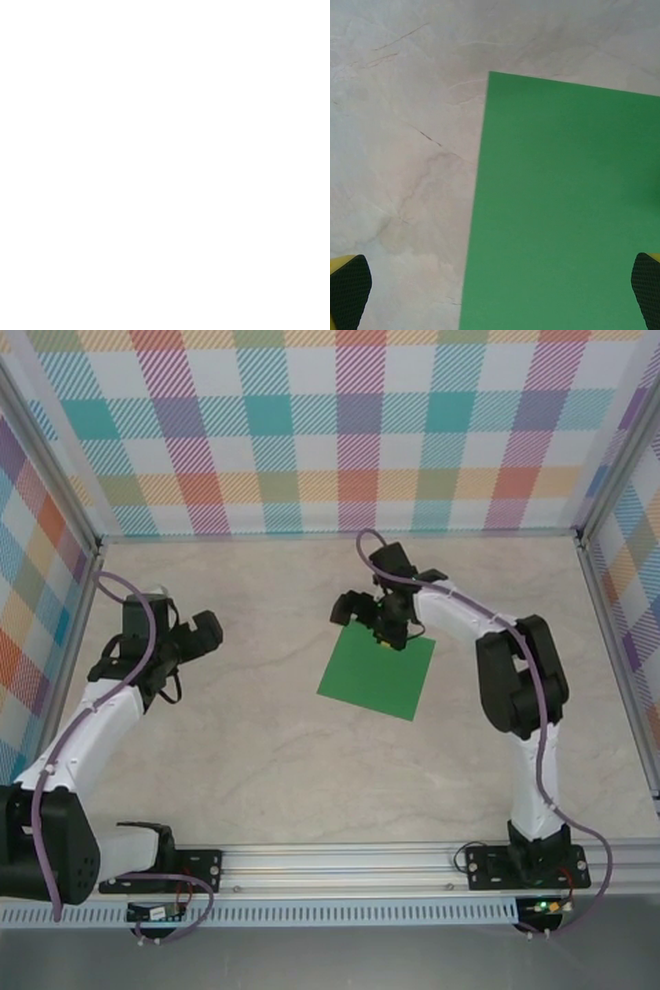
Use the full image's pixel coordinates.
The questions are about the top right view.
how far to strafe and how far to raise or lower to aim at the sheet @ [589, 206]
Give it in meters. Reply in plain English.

Slide 0.041 m right and 0.001 m up.

